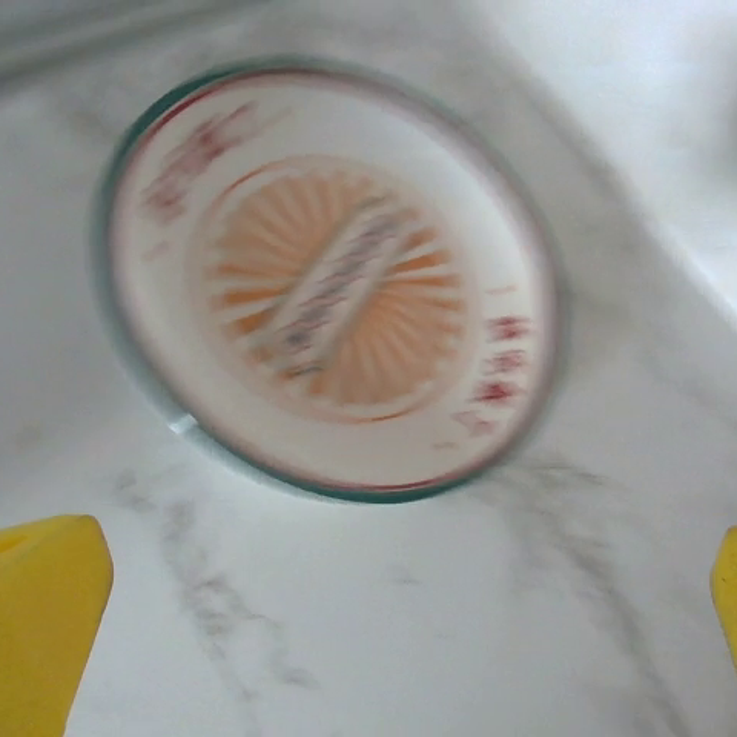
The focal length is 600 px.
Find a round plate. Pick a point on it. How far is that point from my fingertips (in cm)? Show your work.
Where the fingertips would meet: pixel (412, 553), depth ≈ 9.5 cm
Round plate: pixel (327, 269), depth ≈ 25.8 cm
Ahead = object depth − fingertip depth = 25.8 − 9.5 = 16.3 cm
Right of the fingertips ≈ -3.5 cm
Down from the fingertips ≈ -7.1 cm
Straight-line distance = √(ahead² + right² + down²) = √(16.3² + (-3.5)² + (-7.1)²) = 18.1 cm
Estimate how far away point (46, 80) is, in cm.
24.2
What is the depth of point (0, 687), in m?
0.073
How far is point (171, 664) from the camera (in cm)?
19.1
